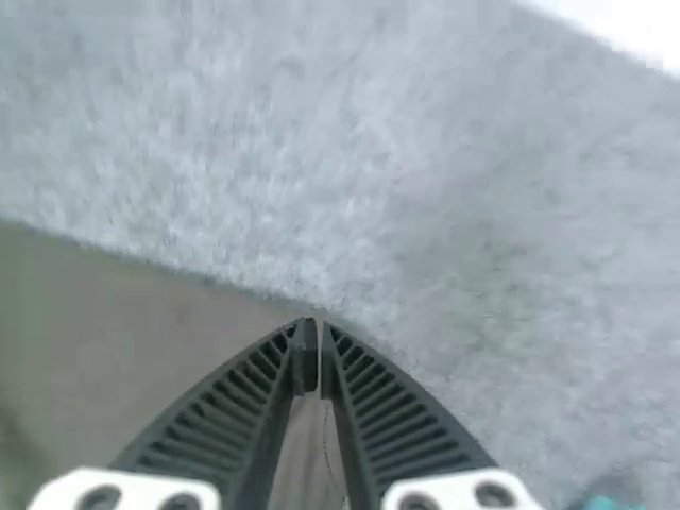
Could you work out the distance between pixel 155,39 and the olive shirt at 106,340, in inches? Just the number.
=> 6.0
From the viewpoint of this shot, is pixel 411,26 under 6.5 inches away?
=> nope
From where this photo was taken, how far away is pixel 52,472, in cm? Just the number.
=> 22.3
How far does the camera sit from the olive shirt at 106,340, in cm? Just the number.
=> 23.2
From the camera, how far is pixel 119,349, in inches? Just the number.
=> 9.2
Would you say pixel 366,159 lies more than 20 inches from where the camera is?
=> nope
